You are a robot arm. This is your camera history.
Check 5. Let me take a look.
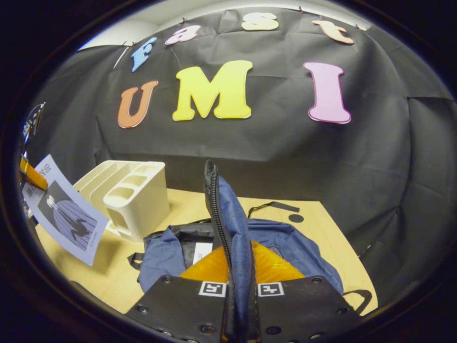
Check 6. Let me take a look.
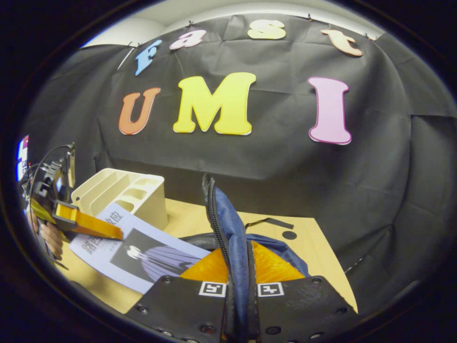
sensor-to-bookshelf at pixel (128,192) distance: 17 inches
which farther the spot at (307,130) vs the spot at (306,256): the spot at (307,130)
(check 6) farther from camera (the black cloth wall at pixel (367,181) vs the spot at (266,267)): the black cloth wall at pixel (367,181)
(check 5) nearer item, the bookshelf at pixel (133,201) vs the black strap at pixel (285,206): the bookshelf
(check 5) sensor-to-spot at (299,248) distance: 11 inches
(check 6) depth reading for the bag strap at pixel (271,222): 23 inches
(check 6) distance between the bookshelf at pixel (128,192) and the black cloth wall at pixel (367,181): 34 inches
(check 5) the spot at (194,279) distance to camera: 3 inches
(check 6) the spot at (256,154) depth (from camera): 22 inches
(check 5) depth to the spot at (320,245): 13 inches
